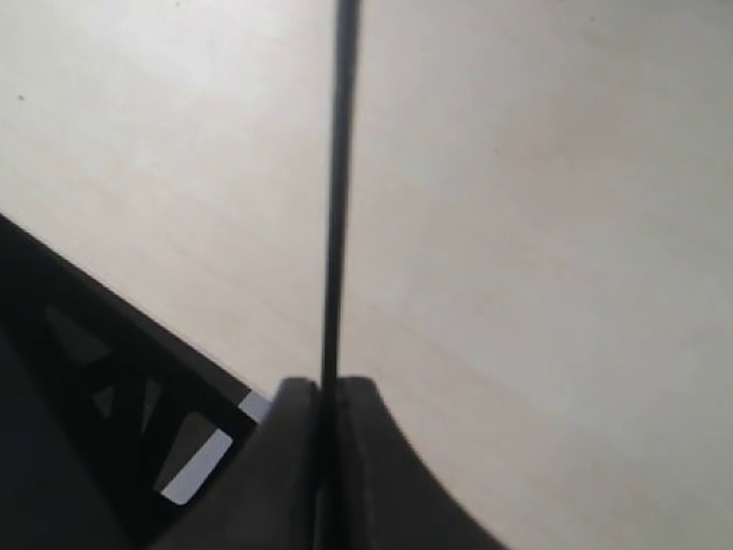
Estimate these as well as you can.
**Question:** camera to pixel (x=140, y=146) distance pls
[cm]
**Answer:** 22.6

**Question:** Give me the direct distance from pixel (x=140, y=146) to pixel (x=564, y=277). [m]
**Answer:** 0.137

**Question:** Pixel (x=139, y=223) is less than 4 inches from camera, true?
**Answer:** No.

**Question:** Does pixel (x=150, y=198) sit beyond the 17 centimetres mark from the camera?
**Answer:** Yes.

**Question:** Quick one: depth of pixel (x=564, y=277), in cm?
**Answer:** 17.8

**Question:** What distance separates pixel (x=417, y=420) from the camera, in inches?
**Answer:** 7.7

